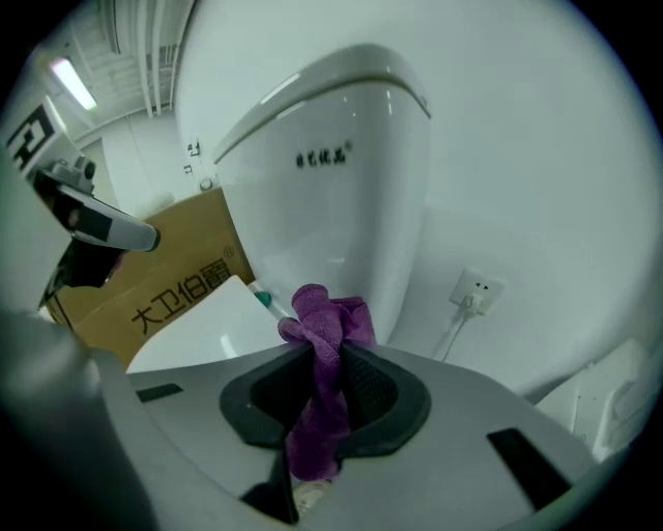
Which is more close to camera, the white wall socket at pixel [472, 288] or the point at [210, 368]?
The point at [210, 368].
Which is more close to camera, the point at [462, 229] or the point at [318, 229]?
The point at [318, 229].
Which is more close to camera, the point at [256, 283] or the point at [211, 342]?
The point at [211, 342].
Which is more close to camera, the point at [339, 322] or the point at [450, 295]?
The point at [339, 322].
